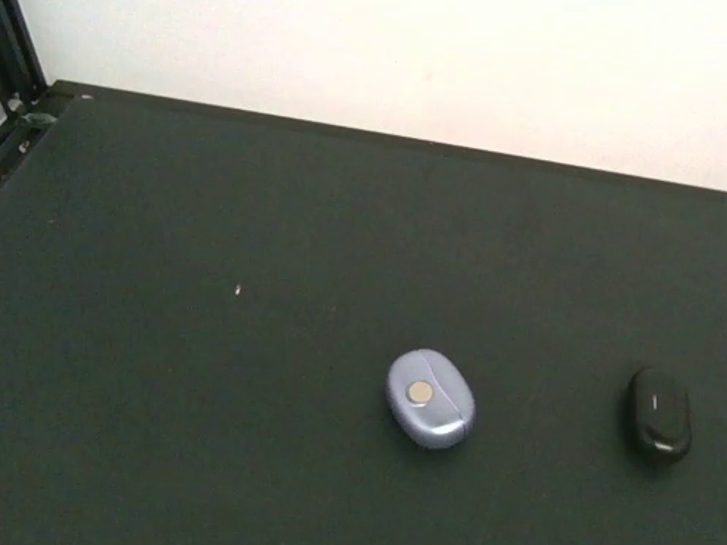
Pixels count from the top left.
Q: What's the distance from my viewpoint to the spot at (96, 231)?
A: 48.3 cm
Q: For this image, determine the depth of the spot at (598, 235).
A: 51.0 cm
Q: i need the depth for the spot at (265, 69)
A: 55.8 cm
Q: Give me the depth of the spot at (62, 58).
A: 58.7 cm
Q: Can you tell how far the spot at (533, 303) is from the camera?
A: 46.0 cm
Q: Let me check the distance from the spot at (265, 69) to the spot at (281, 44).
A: 3.0 cm
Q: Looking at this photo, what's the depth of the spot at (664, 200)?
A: 54.4 cm
